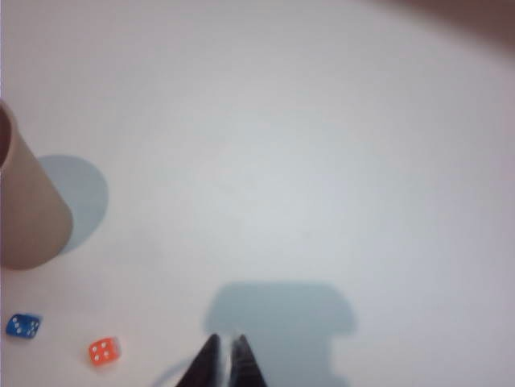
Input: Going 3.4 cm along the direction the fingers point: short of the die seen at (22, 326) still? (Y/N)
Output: Y.
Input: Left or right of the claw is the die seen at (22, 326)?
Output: Left.
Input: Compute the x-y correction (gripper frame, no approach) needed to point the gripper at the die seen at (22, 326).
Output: Left by 12.6 cm, down by 8.9 cm.
